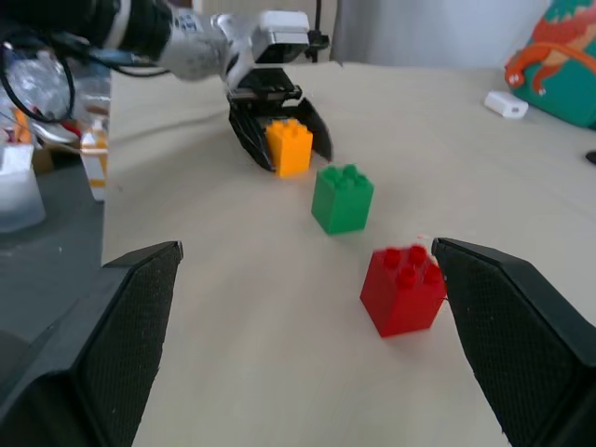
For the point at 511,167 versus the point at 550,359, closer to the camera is the point at 550,359.
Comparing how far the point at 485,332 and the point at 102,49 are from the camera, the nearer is the point at 485,332.
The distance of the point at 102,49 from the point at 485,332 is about 34.1 centimeters.
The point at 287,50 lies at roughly 31.8 centimeters from the camera.
